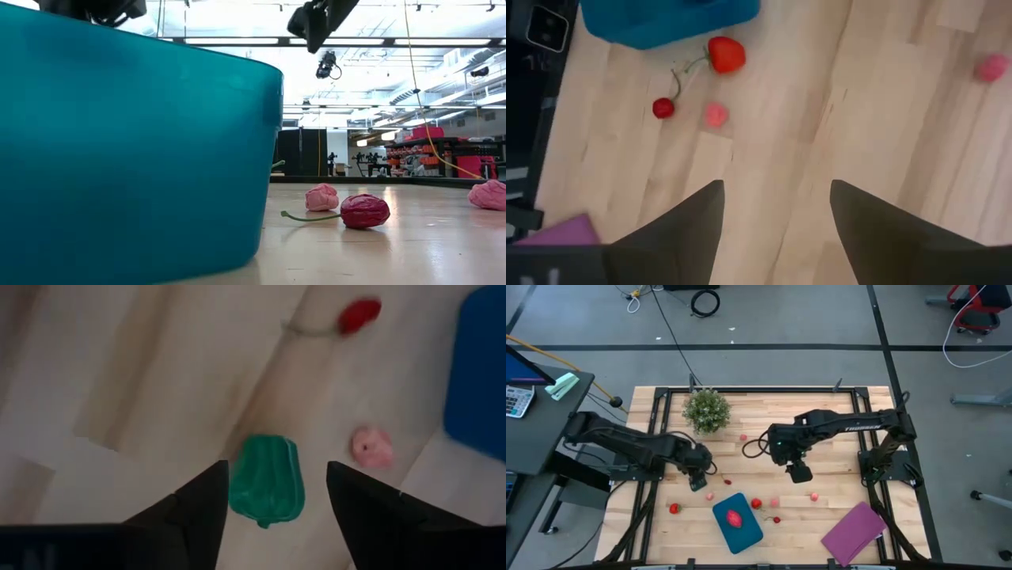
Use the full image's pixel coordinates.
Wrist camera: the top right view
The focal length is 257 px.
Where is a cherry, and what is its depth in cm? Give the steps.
Location: (662, 108)
Edges: (652, 107), (674, 107)
Size in the image = 674 - 652 = 22 px
Actual size ≈ 2.6 cm
Distance = focal length · actual size / size in the image = 257 · 2.6 / 22 = 30.4 cm
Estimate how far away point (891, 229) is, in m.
0.067
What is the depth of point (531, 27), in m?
0.282
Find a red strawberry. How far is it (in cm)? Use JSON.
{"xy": [726, 54], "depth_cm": 27.9}
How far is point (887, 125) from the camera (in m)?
0.291
